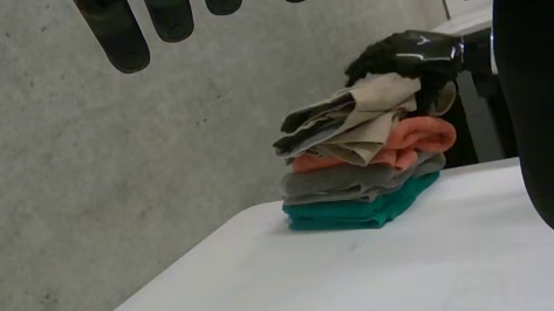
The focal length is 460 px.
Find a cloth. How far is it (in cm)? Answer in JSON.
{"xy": [349, 215], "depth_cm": 65.7}
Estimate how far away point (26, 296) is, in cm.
63.4
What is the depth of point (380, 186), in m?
0.622
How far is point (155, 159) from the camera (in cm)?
84.9
